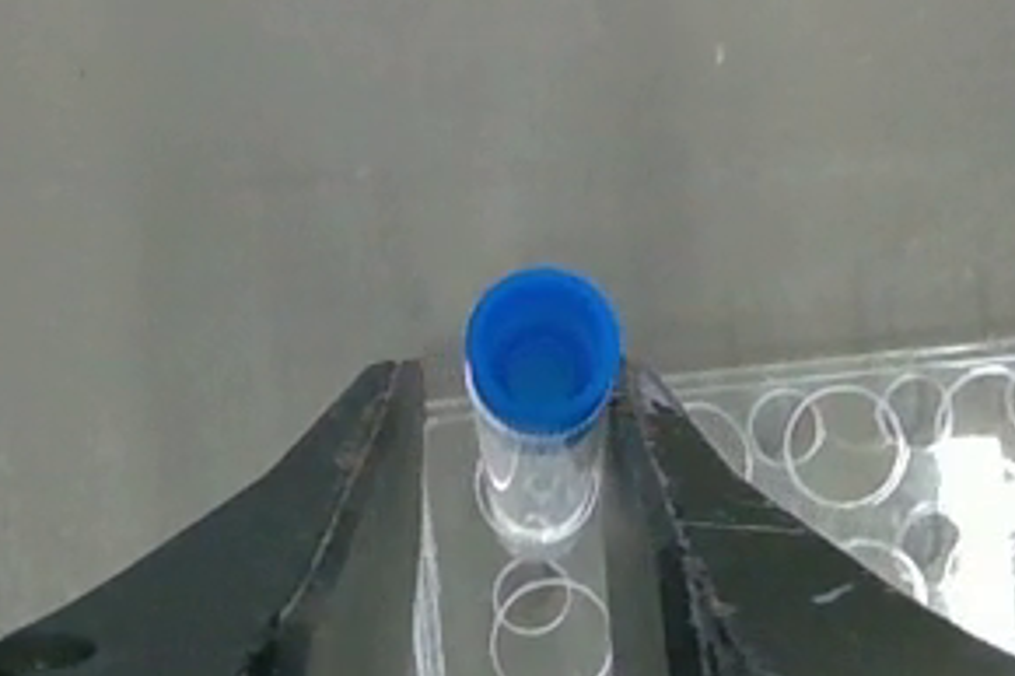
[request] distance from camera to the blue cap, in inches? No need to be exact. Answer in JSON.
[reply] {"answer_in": 5}
